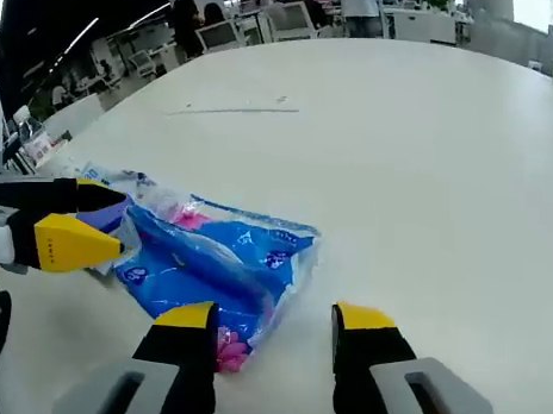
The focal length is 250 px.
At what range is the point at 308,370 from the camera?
11.4cm

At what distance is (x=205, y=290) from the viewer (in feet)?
0.491

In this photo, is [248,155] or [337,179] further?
[248,155]

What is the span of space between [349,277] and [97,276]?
8.54 inches

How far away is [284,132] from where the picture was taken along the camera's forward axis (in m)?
0.287

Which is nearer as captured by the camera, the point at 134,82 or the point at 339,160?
the point at 339,160

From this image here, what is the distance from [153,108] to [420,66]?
0.604 metres

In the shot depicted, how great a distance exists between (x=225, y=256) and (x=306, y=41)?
0.849 meters

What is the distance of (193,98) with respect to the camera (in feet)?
1.554

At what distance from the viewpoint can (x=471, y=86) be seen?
12.16 inches

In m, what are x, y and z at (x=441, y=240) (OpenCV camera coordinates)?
(0.115, 0.025, 0.147)

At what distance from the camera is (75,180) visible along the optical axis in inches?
6.53

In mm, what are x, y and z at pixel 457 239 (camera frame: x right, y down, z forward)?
(128, 25, 144)

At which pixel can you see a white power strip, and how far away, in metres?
(231,110), 0.373 metres

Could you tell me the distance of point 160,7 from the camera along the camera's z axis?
3883 millimetres

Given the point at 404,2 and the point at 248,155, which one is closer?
the point at 248,155

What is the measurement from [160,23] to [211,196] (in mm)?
6259

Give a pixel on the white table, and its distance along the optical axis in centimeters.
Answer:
(440,156), 20.5 centimeters

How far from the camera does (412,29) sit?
73.48 inches

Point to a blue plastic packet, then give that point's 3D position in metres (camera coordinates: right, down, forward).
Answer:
(219,261), at (-0.032, 0.031, 0.139)
